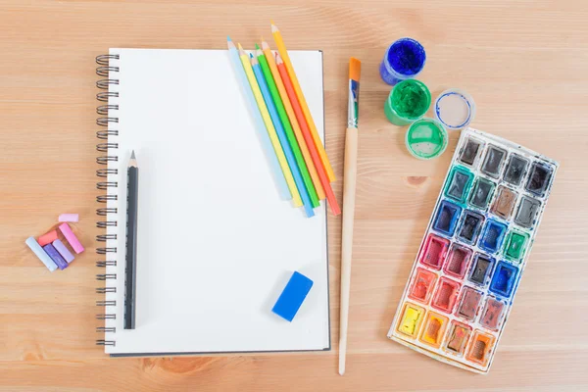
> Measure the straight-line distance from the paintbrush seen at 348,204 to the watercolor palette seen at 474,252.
I get 13.7 cm.
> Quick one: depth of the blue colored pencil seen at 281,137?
Somewhere near 68.3 cm.
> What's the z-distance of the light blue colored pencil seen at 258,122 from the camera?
69.1 cm, roughly.
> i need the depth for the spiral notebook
Somewhere near 68.1 cm.
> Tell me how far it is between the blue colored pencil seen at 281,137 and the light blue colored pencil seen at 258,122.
Around 3.0 cm.
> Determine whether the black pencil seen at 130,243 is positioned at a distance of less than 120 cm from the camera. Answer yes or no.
Yes
